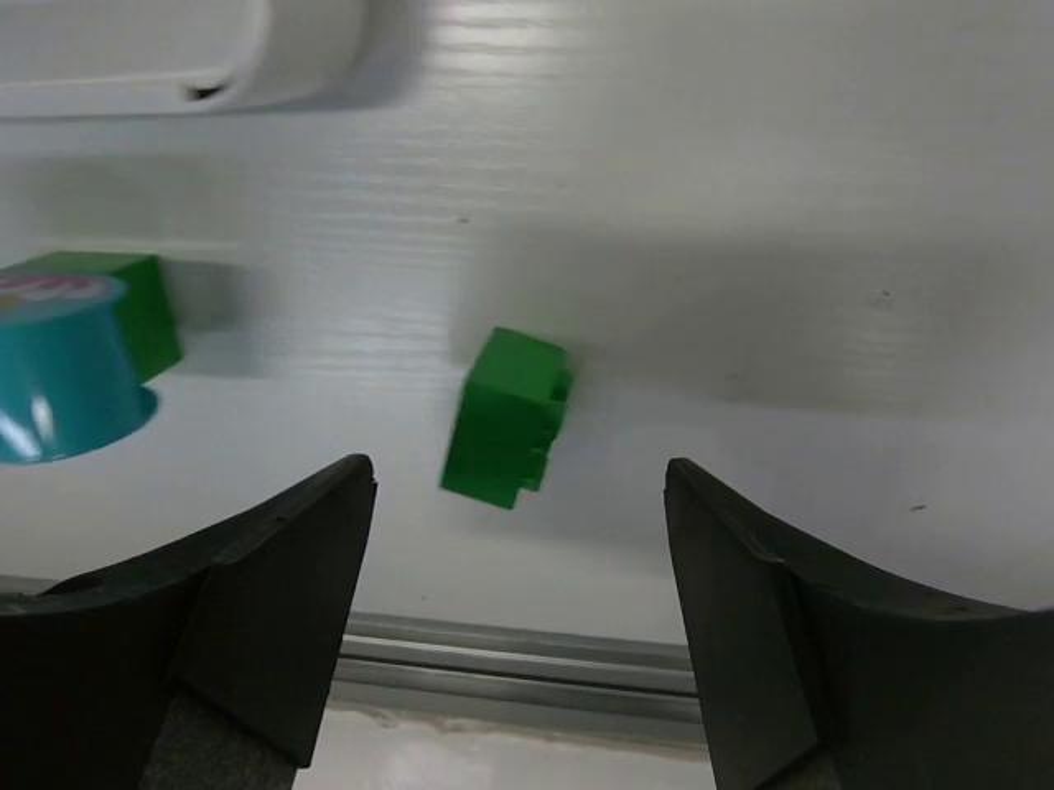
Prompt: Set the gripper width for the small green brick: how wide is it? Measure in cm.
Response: 2.4

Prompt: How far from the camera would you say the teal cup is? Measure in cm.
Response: 13.7

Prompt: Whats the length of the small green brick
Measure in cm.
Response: 4.3

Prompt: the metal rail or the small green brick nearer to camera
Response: small green brick

